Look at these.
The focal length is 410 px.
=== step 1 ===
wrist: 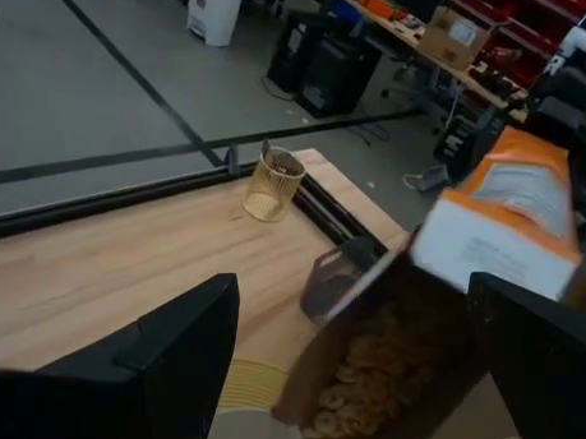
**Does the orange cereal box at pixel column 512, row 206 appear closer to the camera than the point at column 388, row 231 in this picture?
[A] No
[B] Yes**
[B] Yes

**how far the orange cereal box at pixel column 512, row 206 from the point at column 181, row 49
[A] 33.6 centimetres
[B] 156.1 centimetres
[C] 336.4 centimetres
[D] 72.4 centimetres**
[C] 336.4 centimetres

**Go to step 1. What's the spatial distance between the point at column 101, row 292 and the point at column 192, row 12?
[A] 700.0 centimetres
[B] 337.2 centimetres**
[B] 337.2 centimetres

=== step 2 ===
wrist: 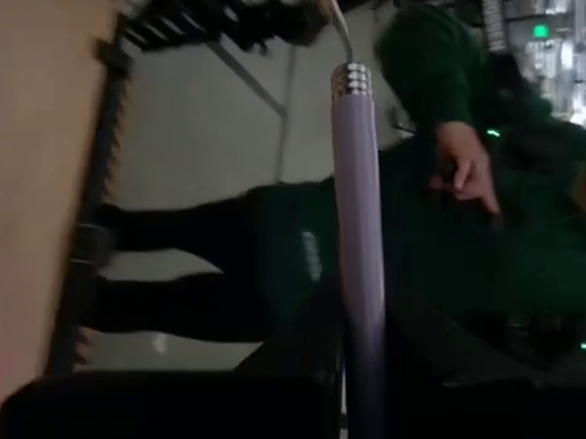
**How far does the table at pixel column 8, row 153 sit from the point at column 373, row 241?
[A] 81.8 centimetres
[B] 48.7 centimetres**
[B] 48.7 centimetres

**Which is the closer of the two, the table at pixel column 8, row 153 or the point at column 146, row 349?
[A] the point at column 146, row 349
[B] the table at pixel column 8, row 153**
[B] the table at pixel column 8, row 153

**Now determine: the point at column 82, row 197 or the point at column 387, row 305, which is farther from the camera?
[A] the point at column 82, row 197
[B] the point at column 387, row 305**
[A] the point at column 82, row 197

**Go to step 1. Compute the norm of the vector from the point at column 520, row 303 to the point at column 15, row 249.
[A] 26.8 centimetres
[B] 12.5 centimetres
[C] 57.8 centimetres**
[C] 57.8 centimetres

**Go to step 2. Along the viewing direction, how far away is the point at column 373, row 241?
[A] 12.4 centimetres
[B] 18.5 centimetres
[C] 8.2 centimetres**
[C] 8.2 centimetres

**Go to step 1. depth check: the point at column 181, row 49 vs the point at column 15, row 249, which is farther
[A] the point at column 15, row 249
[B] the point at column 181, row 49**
[B] the point at column 181, row 49

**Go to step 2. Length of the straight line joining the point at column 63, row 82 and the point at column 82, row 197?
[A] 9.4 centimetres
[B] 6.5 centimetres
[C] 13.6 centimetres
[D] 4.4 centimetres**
[C] 13.6 centimetres

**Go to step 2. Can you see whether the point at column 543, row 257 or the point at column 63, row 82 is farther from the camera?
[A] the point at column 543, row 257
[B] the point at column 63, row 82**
[A] the point at column 543, row 257

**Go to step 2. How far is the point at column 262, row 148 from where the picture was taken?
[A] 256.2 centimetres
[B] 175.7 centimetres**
[A] 256.2 centimetres

